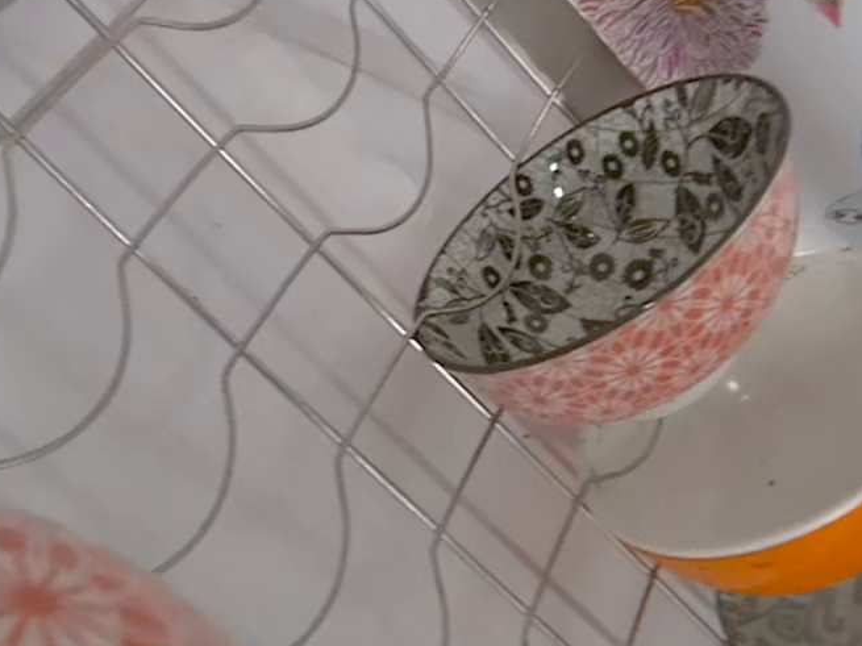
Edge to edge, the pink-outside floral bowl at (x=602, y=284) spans 5 inches.
